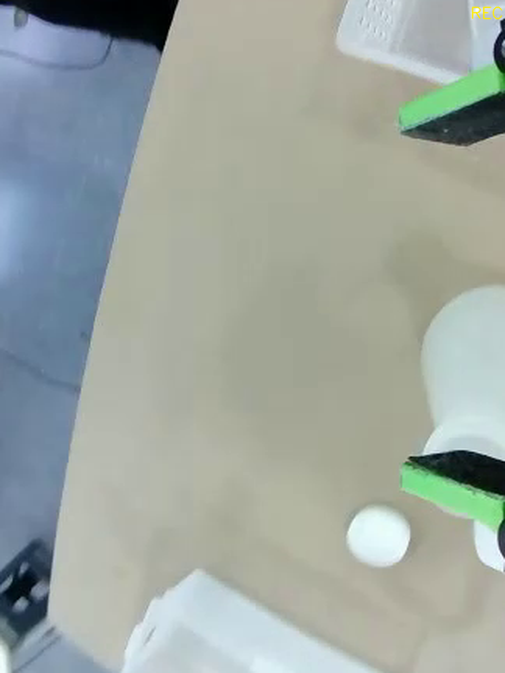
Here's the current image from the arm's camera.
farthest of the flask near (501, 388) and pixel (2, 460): pixel (2, 460)
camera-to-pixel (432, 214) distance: 14.6 in
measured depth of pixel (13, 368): 72.9 in
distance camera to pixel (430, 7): 12.7 in
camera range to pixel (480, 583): 17.4 in
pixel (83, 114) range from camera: 55.8 in
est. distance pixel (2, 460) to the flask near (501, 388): 85.7 in
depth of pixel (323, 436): 18.2 in
